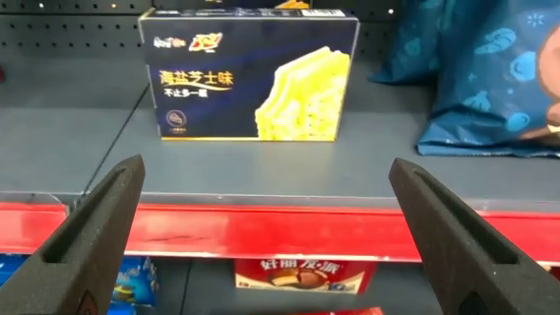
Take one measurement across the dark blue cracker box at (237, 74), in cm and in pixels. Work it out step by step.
Physical size ≈ 16.6 cm
Opposite edges: (149, 74), (348, 74)
Size in the image = 348 - 149 = 199 px
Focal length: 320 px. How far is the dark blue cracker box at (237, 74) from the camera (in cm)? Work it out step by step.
Depth = focal length * physical size / size in the image = 320 * 16.6 / 199 = 26.7 cm
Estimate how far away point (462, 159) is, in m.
0.280
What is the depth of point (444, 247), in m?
0.091
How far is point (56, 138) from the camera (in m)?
0.307
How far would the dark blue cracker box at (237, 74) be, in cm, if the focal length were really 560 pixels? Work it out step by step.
Depth = focal length * physical size / size in the image = 560 * 16.6 / 199 = 46.7 cm
